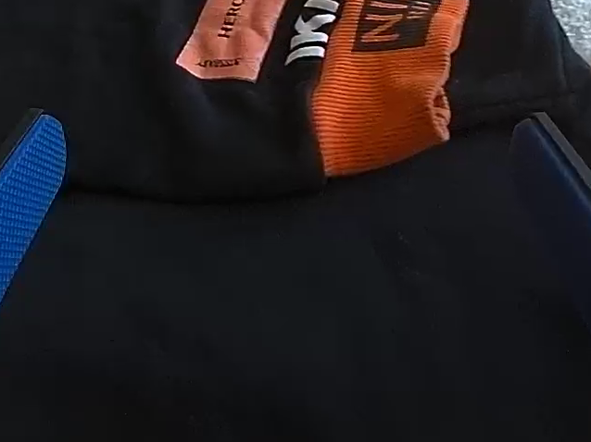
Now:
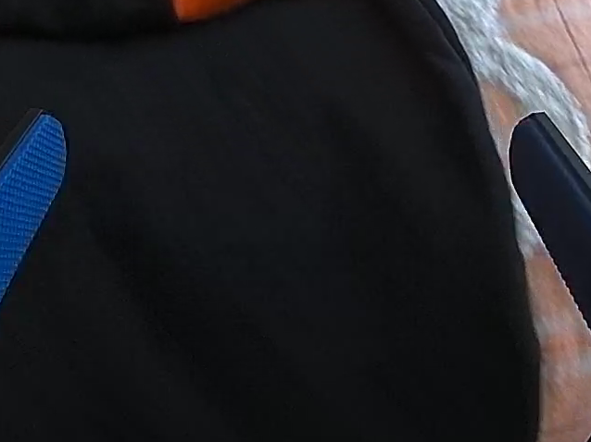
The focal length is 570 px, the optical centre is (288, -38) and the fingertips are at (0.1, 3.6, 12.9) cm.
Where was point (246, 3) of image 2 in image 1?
[417, 154]
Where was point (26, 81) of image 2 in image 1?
[128, 255]
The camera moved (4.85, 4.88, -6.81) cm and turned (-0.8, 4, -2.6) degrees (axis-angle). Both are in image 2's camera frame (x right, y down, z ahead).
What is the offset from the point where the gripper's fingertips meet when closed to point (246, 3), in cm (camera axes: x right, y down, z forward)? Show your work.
Same point in image 1: (417, 154)
Lens distortion: large, but it has little effect on this depth
Corrected for the turn = (417, 154) rotated by (0.8, -4, 2.6) degrees = (367, 147)
Shift in y = 147 − 3 = 144 px
Pixels from centre = 147 − (-38) = 185 px
Depth = (focal length × move down − pixels from centre × move ahead) ÷ shift = (570 × 4.88 − 185 × (-6.81)) ÷ 144 = (2781.6 − (-1259.85)) ÷ 144 = 4041.45 ÷ 144 = 28.1 cm
Right of the camera = (x − centre x) × depth ÷ focal length = (246 − 288) × 28.1 ÷ 570 = -2.1 cm
Down from the camera = (y − centre y) × depth ÷ focal length = (3 − (-38)) × 28.1 ÷ 570 = 2.0 cm
Offset = (right, down, depth) − fingertips = (-2.1, 2.0, 28.1) − (0.1, 3.6, 12.9) = (-2.2, -1.6, 15.2) cm
If I closed now, would that point be between the fingertips? no
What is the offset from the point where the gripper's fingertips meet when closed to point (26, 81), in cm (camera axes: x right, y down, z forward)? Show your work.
Same point in image 1: (128, 255)
Lens distortion: too large to triangulate
Depth by eye ≈ 25.1 cm
Right of the camera ≈ -12.7 cm
Down from the camera ≈ 5.8 cm
Offset = (right, down, depth) − fingertips = (-12.7, 5.8, 25.1) − (0.1, 3.6, 12.9) = (-12.8, 2.2, 12.2) cm
If I closed now, would that point be between the fingertips? no
